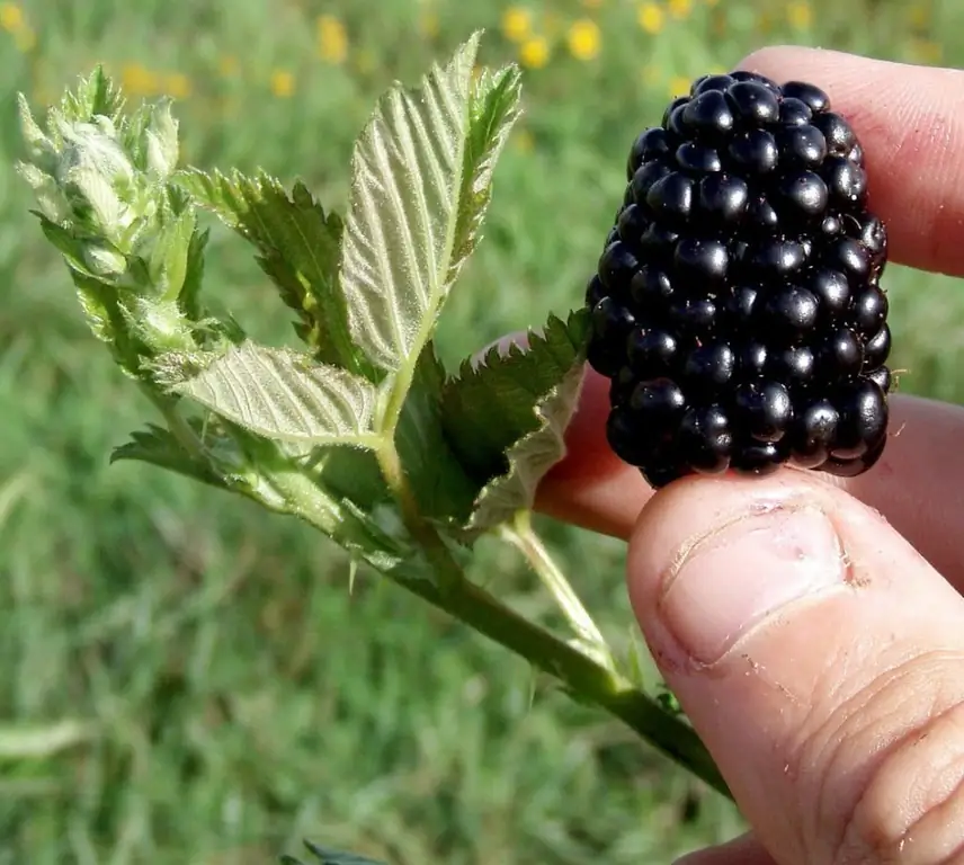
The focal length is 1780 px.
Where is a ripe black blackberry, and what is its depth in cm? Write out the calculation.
Pixel: (744, 291)
Edge pixels: (741, 470), (748, 74)
Span in the image = sqrt((748 - 741)^2 + (470 - 74)^2) = 396 px
True span: about 3.3 cm
Distance from the camera = focal length * true span / span in the image = 1780 * 3.3 / 396 = 14.8 cm
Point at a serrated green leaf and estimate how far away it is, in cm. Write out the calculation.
Pixel: (419, 203)
Edge pixels: (372, 358), (476, 34)
Span in the image = sqrt((476 - 372)^2 + (358 - 34)^2) = 340 px
True span: about 2.7 cm
Distance from the camera = focal length * true span / span in the image = 1780 * 2.7 / 340 = 14.1 cm
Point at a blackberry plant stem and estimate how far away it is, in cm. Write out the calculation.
Pixel: (521, 636)
Edge pixels: (275, 474), (731, 795)
Span in the image = sqrt((731 - 275)^2 + (795 - 474)^2) = 558 px
True span: about 4.9 cm
Distance from the camera = focal length * true span / span in the image = 1780 * 4.9 / 558 = 15.6 cm
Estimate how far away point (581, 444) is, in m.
0.191
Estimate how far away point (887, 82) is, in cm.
19.2
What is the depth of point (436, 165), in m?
0.140
